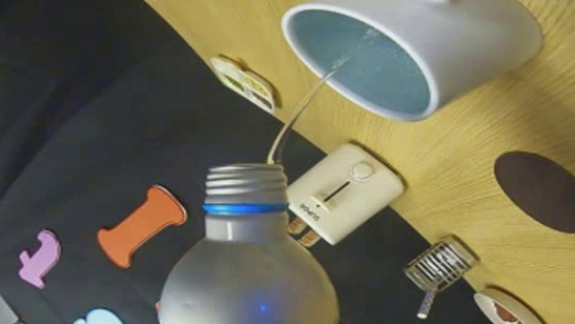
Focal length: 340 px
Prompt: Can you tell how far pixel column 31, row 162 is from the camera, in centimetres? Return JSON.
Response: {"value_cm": 82.3}

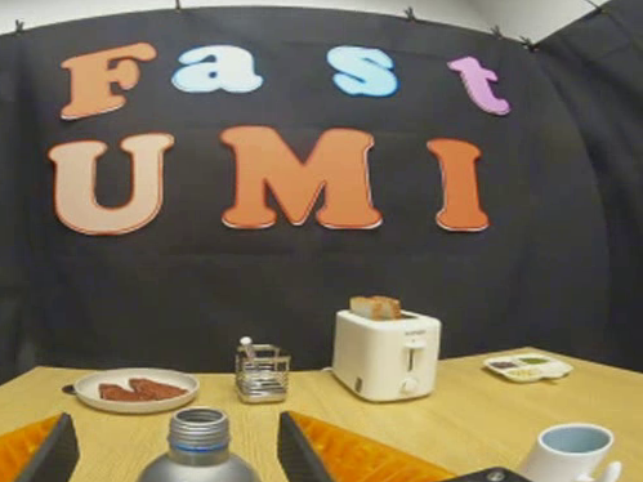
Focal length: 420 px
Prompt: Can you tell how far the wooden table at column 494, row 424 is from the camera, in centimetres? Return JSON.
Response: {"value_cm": 49.2}

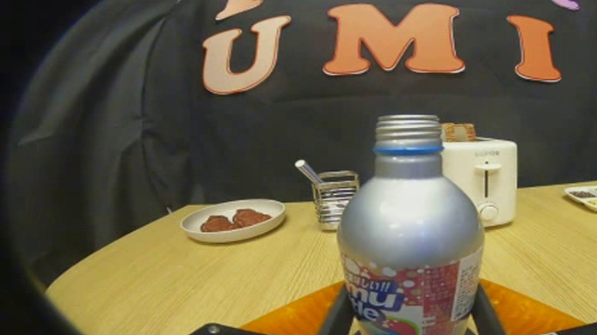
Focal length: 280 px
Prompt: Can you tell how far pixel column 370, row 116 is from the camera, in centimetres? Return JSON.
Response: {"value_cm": 66.6}

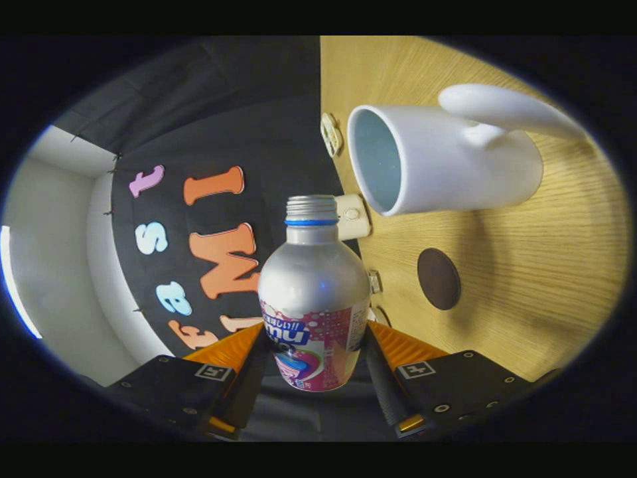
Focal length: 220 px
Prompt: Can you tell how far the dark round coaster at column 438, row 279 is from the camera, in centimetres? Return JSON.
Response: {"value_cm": 27.2}

